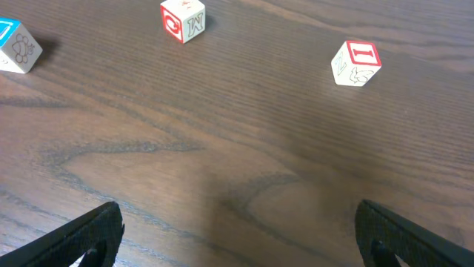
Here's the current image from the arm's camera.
In standard pixel coordinates, does the block at x=356, y=63 have a larger x-coordinate than the cube at x=20, y=49? Yes
Which side edge of the frame is the block at x=356, y=63 closest to: right or left? Right
